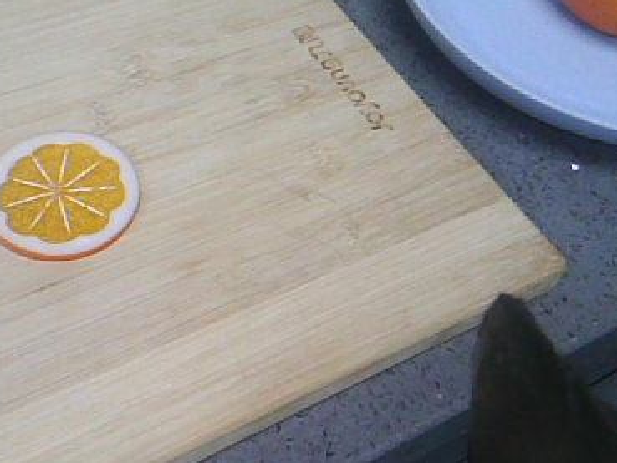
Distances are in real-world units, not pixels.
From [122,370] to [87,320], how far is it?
22mm

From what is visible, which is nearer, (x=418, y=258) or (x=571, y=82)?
(x=418, y=258)

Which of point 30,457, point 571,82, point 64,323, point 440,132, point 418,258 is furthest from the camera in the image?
point 571,82

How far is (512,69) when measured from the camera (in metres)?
0.394

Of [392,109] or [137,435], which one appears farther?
[392,109]

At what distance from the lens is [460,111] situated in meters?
0.376

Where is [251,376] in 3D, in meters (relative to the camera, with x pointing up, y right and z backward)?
(-0.048, -0.019, -0.271)

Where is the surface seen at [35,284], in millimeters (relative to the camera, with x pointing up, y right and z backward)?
(-19, -94, -276)

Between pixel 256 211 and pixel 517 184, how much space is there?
4.58 inches

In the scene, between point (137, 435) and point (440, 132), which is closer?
point (137, 435)

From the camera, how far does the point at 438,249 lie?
311mm

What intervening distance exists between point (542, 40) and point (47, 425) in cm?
29.4

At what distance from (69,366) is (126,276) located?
38mm

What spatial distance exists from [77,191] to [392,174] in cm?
12.2

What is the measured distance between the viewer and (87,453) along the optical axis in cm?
24.7

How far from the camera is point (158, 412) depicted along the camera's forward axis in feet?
0.847

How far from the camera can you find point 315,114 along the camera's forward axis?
341mm

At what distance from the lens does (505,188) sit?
0.352m

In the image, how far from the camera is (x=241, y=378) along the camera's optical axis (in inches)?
10.61

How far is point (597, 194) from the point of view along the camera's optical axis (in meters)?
0.357

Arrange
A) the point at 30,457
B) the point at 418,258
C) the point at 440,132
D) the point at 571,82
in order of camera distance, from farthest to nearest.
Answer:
the point at 571,82
the point at 440,132
the point at 418,258
the point at 30,457

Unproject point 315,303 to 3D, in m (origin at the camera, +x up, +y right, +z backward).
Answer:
(-0.025, 0.002, -0.290)

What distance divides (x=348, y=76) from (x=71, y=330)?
16.5 centimetres
